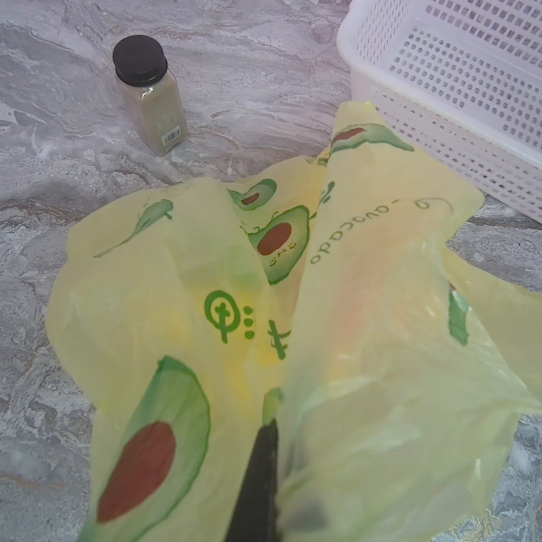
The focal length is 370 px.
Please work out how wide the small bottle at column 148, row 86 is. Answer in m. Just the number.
0.047
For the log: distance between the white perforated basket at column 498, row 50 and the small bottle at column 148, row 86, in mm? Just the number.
416
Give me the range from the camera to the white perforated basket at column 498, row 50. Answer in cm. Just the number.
44.9
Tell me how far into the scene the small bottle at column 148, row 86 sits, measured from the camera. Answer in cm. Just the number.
31.5
